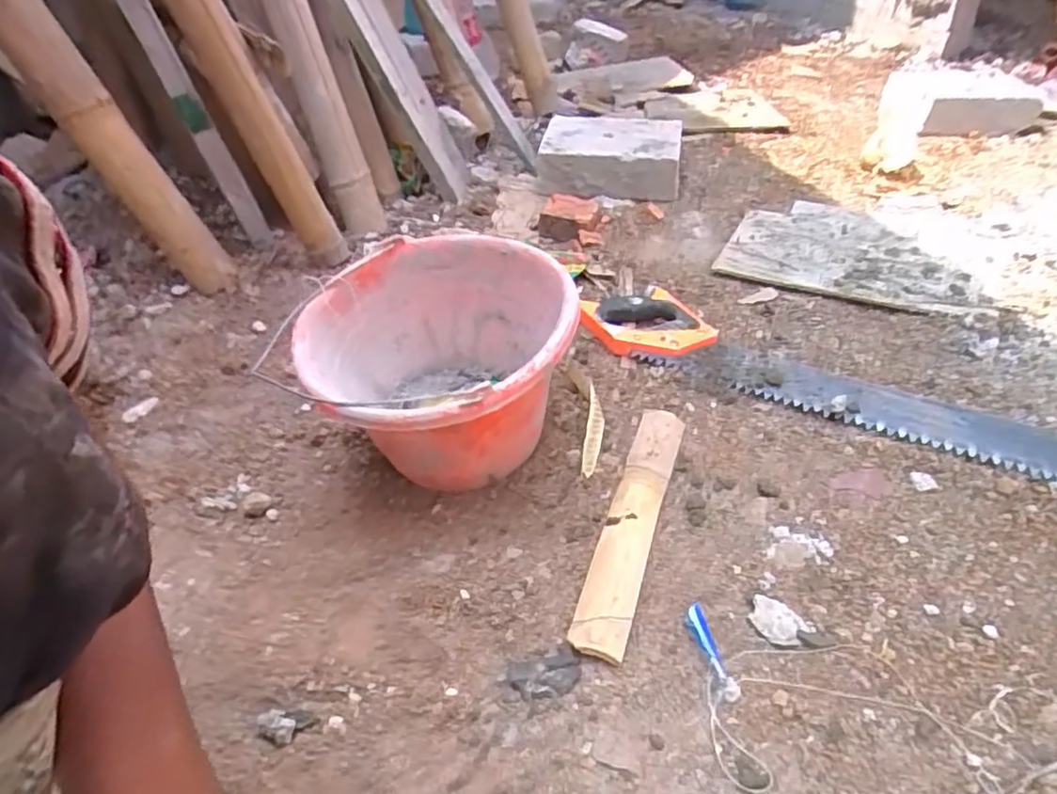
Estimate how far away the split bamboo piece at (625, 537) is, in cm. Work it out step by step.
Opposite edges: (658, 411), (591, 656)
Physical span: about 21.9 cm
Span in the image = sqrt((658 - 591)^2 + (656 - 411)^2) = 254 px
Focal length: about 680 px
Depth = focal length * physical span / span in the image = 680 * 21.9 / 254 = 58.6 cm
